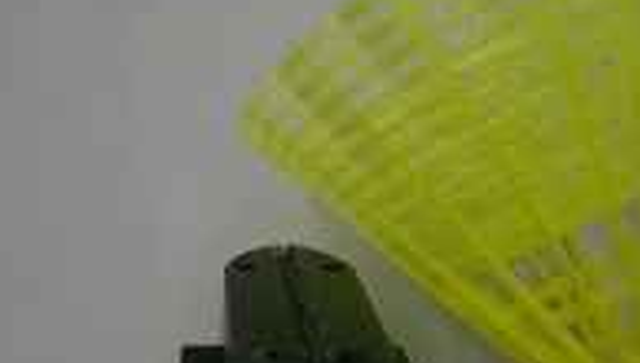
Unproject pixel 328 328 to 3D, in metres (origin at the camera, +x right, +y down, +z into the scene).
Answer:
(0.001, 0.017, 0.083)

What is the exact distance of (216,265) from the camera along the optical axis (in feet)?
0.409

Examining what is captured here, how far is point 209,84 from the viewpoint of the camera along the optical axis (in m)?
0.141

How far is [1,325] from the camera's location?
0.120 metres

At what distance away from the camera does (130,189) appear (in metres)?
0.131

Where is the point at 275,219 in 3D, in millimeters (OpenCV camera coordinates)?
(-8, 7, 128)

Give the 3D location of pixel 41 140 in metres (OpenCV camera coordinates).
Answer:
(-0.055, -0.008, 0.136)

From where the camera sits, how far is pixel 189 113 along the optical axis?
0.454ft

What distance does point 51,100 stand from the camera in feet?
0.460

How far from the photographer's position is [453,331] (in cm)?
12.0

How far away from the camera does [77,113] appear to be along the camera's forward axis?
139mm

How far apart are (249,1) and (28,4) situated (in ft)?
0.157

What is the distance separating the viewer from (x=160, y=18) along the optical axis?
0.149 meters

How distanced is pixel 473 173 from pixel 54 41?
3.89 inches
